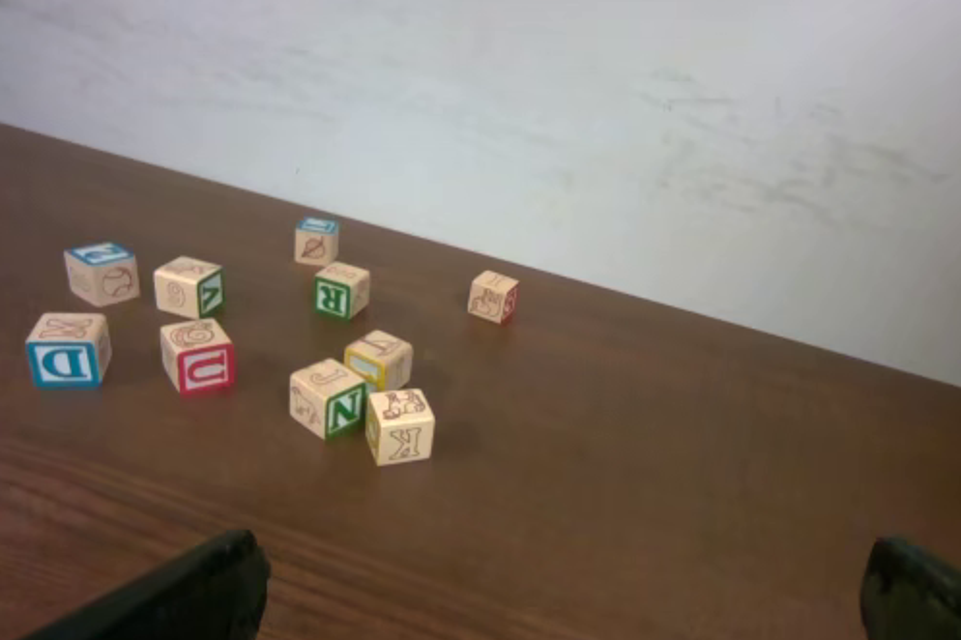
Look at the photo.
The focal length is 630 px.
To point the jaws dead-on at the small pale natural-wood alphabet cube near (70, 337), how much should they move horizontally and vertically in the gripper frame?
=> Left: 0.267 m, down: 0.069 m.
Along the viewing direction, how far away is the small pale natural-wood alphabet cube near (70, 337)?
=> 0.336 m.
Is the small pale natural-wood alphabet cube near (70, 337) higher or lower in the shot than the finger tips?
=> Higher.
